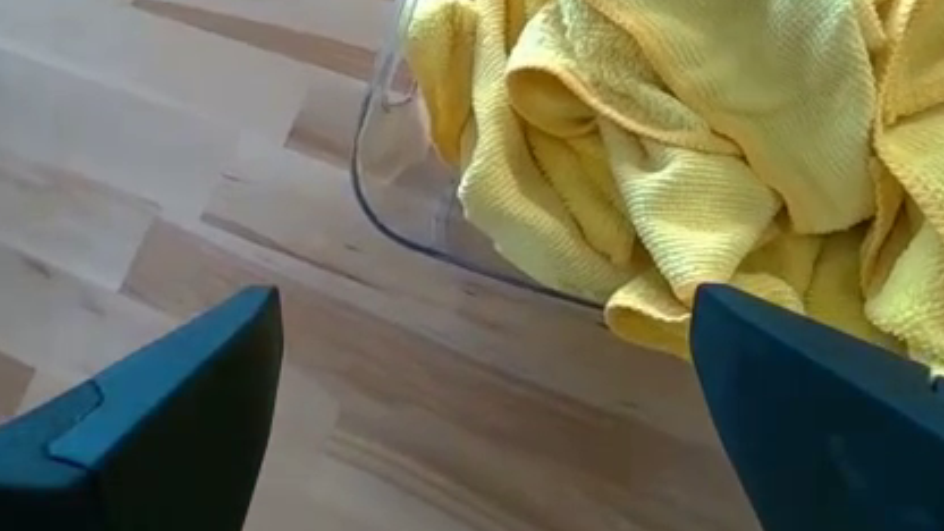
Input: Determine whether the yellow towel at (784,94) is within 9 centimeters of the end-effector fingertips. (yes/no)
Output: no
